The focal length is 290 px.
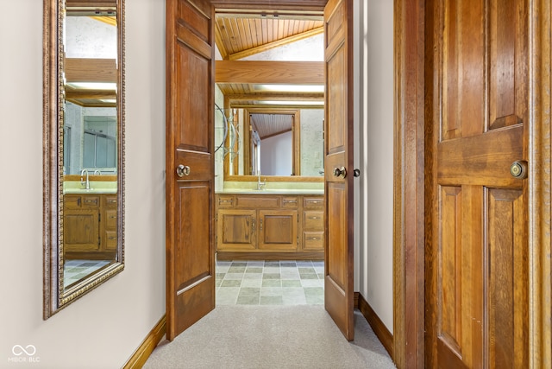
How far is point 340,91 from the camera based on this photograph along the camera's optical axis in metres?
1.87

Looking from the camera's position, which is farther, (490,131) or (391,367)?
(391,367)

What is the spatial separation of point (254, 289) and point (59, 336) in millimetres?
1779

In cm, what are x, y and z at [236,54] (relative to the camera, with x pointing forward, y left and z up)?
(419, 58, 190)

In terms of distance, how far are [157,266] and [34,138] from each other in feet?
3.49

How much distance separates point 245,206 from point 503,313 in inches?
111

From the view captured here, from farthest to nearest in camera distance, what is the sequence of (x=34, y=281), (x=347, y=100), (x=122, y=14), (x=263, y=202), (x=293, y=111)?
(x=293, y=111), (x=263, y=202), (x=347, y=100), (x=122, y=14), (x=34, y=281)

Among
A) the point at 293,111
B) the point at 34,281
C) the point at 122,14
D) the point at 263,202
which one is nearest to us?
the point at 34,281

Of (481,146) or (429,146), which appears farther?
(429,146)

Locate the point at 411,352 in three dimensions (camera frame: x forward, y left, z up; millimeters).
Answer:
(1378, -655, -807)

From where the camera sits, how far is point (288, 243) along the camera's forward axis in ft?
11.5

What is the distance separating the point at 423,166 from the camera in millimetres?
1386

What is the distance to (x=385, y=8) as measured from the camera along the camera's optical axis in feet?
5.55

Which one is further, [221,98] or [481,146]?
[221,98]

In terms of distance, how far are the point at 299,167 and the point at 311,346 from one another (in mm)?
2773

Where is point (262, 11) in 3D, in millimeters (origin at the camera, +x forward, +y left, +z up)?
(2326, 109, 1404)

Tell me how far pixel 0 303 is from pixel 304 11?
252 cm

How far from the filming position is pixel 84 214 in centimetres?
106

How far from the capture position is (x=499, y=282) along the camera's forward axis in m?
0.94

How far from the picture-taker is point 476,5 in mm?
1041

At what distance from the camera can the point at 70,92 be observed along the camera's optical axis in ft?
3.17

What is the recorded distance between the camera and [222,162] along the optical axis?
409cm

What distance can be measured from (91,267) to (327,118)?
67.4 inches
